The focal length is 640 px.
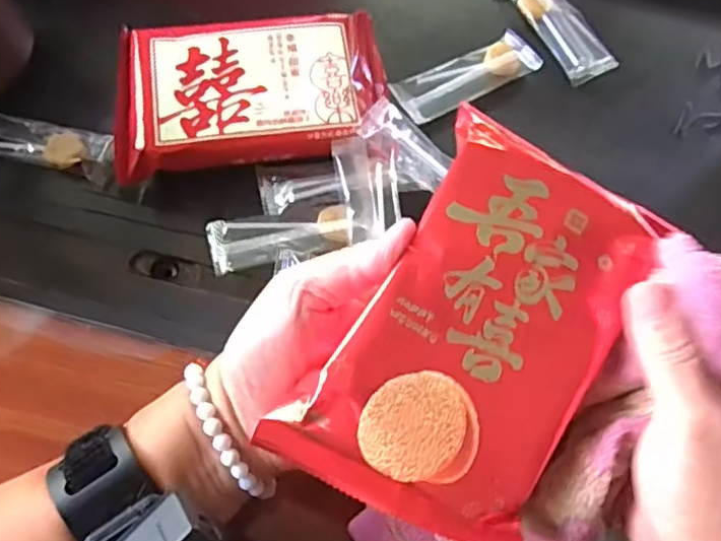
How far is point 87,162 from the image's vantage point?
0.422m

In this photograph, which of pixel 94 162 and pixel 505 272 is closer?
pixel 505 272

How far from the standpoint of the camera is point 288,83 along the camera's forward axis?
42.0 cm

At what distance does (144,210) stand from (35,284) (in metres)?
0.080

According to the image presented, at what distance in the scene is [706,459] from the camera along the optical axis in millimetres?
227

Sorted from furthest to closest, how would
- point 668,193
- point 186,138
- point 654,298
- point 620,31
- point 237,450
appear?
point 620,31 → point 668,193 → point 186,138 → point 237,450 → point 654,298

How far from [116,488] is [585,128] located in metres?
0.384

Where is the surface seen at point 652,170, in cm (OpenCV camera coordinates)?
(20.4, -7.0, 45.8)

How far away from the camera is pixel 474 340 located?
0.841 feet

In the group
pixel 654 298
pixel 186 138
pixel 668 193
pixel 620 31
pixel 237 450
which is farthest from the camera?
pixel 620 31

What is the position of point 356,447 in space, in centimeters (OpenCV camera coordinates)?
(-0.1, 6.9, 24.9)

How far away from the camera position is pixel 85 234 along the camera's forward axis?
0.406 meters

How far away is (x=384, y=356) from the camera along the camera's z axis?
0.253 metres

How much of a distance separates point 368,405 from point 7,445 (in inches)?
8.29

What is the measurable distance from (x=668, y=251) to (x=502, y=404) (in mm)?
87

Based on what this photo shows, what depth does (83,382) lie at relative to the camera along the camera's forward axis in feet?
1.145

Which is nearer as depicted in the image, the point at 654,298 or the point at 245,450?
the point at 654,298

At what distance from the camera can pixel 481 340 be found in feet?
0.842

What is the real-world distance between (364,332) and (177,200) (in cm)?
21.3

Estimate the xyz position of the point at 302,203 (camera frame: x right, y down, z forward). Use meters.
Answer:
(-0.037, -0.042, 0.410)

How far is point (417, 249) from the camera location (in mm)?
259

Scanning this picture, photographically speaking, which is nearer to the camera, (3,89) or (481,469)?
(481,469)

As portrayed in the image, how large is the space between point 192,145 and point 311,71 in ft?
0.299
